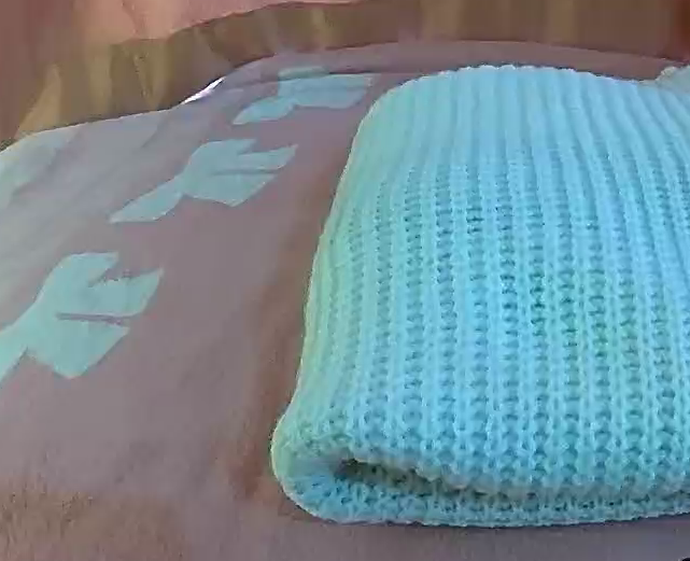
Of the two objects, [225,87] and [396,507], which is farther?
[225,87]

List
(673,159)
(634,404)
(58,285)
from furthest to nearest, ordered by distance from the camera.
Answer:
(58,285), (673,159), (634,404)

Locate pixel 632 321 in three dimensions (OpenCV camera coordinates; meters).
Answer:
(0.070, 0.009, 0.151)

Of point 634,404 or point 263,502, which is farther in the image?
point 263,502

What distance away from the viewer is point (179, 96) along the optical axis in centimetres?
53.5

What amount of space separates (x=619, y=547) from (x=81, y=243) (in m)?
0.327

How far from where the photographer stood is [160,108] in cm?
53.6

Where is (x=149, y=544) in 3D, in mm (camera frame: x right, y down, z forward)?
(-60, 76, 180)

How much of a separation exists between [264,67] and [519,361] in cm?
44.5

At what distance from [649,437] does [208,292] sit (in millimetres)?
205

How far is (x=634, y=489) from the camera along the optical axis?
0.142 m

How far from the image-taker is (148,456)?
0.210 m

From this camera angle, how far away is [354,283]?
18.0cm

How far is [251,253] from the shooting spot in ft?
1.034

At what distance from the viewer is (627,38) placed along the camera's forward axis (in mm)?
474

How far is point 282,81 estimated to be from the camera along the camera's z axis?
1.749ft

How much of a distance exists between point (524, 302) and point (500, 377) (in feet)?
0.074

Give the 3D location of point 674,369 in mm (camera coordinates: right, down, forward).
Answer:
(77, 19, 141)

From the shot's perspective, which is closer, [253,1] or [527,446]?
[527,446]

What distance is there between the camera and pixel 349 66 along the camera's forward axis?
0.524 meters

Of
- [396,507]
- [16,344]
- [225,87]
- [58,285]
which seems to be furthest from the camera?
[225,87]

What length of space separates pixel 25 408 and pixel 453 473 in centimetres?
19.0
